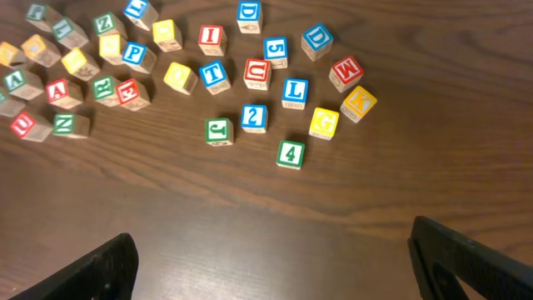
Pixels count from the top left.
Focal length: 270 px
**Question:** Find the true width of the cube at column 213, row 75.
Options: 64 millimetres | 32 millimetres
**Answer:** 32 millimetres

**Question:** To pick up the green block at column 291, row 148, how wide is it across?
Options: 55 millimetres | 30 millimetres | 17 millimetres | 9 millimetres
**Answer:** 30 millimetres

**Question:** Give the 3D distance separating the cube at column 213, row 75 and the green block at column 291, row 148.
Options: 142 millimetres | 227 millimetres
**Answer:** 142 millimetres

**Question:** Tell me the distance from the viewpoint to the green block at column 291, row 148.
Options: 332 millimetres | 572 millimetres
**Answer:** 332 millimetres

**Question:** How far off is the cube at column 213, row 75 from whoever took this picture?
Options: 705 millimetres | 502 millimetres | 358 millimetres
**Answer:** 358 millimetres

